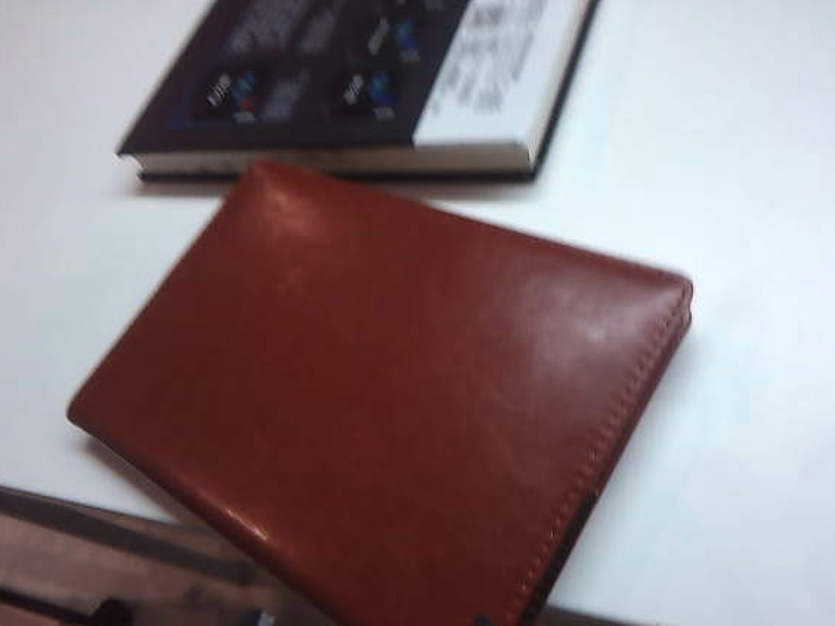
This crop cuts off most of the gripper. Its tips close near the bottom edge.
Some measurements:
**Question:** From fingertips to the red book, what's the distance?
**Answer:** 12.7 cm

